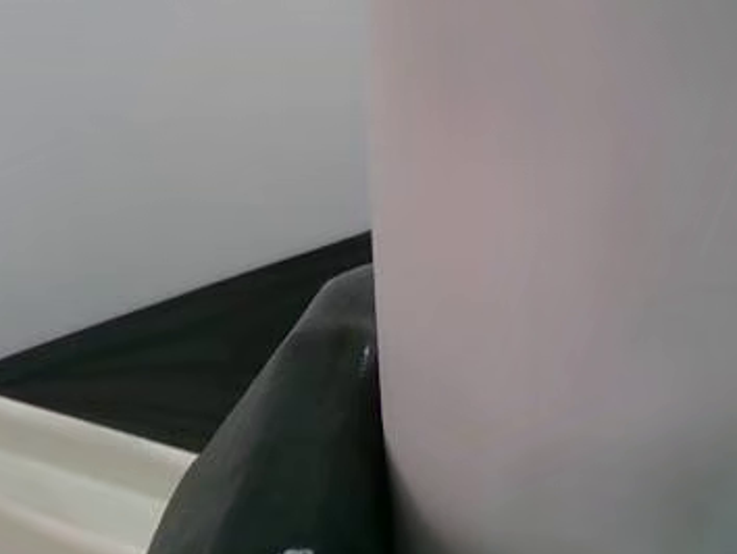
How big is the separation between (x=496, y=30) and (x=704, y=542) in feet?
0.123

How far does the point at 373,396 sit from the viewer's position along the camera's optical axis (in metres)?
0.069

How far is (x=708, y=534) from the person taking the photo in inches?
2.19

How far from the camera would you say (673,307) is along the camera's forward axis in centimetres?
5.0

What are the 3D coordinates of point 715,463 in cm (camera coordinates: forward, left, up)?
(5.3, -2.3, -1.2)

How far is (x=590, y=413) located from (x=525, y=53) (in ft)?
0.076

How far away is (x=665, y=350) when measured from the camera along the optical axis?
0.051 meters

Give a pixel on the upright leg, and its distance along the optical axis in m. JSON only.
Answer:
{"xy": [631, 211], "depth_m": 0.049}

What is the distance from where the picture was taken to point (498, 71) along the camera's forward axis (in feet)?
0.163

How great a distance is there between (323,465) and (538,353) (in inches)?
0.71

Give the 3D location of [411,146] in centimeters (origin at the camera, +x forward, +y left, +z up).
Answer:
(5.5, -0.3, 0.9)

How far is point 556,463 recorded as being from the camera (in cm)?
5.5

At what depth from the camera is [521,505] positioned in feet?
0.186

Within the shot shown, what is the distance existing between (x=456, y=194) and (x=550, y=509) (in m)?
0.022

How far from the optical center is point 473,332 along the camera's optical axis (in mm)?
54
